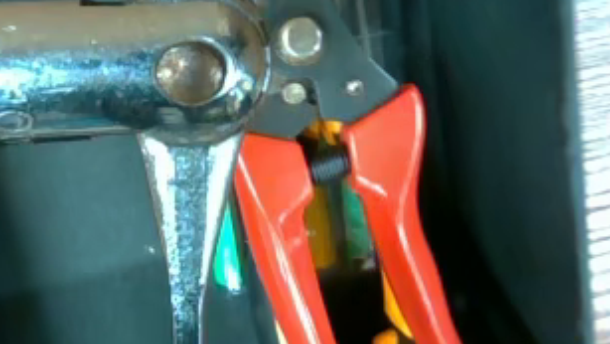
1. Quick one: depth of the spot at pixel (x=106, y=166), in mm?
214 millimeters from the camera.
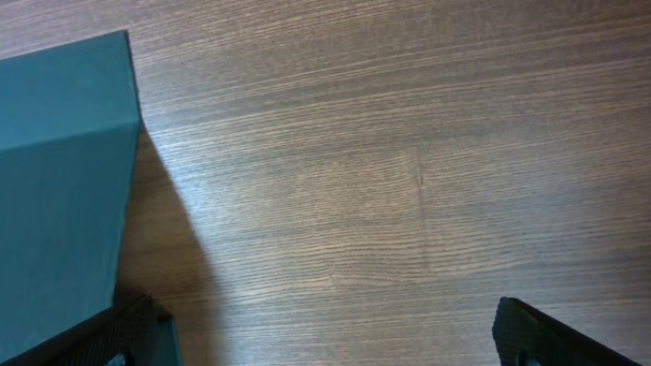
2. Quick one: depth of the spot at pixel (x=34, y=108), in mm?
299 millimeters from the camera.
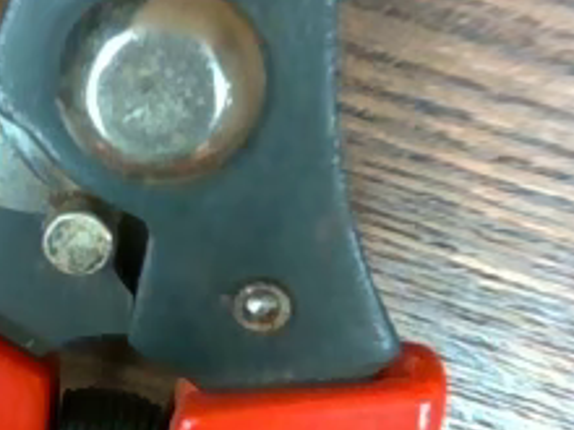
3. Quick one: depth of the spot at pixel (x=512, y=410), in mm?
92 millimeters from the camera.
